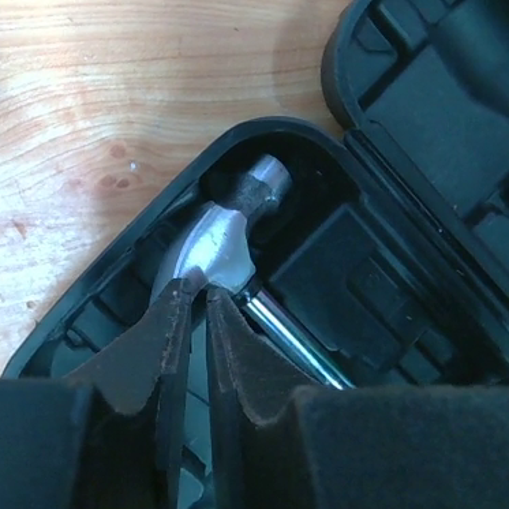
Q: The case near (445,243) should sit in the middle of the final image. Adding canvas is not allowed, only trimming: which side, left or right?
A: left
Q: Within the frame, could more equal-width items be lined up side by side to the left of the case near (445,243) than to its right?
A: yes
